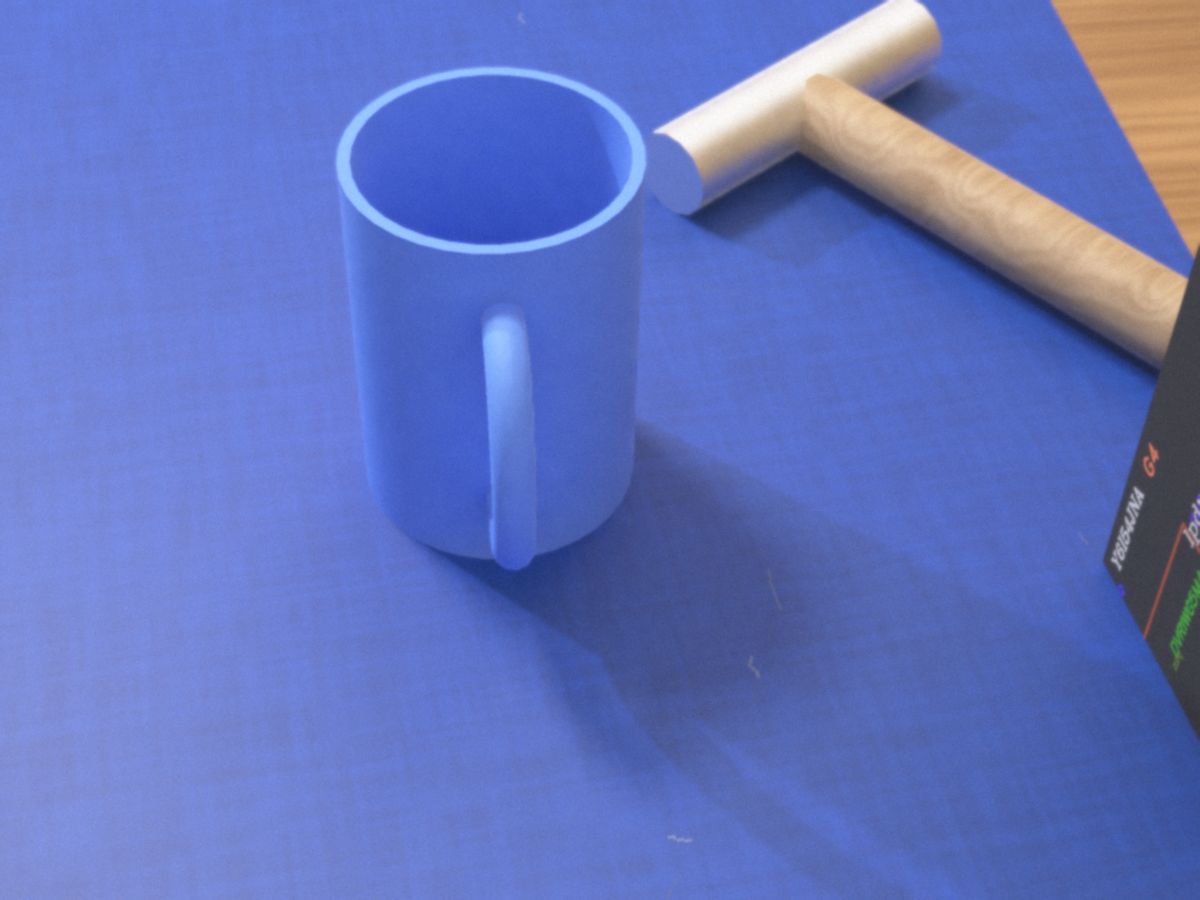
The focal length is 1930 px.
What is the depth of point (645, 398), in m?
0.527
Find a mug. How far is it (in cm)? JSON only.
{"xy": [495, 306], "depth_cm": 42.3}
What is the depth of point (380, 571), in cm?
48.1
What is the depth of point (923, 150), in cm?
56.7
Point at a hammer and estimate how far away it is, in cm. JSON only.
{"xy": [911, 174], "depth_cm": 56.6}
